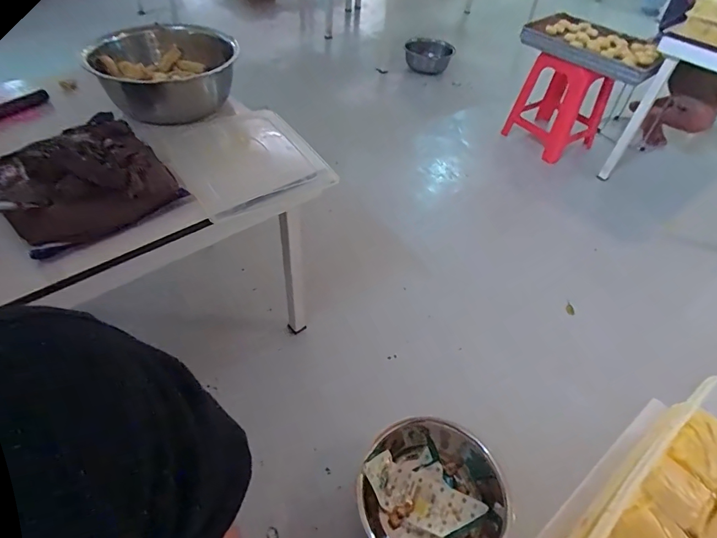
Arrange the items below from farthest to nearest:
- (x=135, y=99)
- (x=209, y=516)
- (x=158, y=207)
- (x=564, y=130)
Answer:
(x=564, y=130), (x=135, y=99), (x=158, y=207), (x=209, y=516)

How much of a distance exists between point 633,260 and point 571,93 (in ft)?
2.847

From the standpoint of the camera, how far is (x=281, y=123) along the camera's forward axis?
42.15 inches

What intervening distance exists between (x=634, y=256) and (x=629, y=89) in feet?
3.546

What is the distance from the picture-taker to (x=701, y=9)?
157.0 centimetres

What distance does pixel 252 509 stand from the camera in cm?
104.1

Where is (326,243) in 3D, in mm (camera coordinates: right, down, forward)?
(-129, -100, 1718)

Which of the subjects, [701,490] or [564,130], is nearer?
[701,490]

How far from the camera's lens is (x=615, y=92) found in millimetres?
2385

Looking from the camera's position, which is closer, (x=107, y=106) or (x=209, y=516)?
(x=209, y=516)

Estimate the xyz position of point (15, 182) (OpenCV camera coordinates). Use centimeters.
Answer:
(-63.9, -16.0, 80.0)

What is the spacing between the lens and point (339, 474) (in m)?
1.128

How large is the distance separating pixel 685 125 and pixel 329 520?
2.544m

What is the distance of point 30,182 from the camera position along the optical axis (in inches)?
31.27

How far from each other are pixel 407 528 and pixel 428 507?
0.071 metres

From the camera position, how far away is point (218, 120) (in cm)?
106.0

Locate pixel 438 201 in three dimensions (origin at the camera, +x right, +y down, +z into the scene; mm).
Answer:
(356, -302, 1924)

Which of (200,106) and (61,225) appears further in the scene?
(200,106)

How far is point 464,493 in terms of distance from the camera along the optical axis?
109.3cm

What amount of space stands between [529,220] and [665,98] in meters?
1.015

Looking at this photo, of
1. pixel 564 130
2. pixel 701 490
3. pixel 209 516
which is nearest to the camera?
pixel 209 516

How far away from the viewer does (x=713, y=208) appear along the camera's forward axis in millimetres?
2012

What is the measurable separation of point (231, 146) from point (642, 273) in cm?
175.2
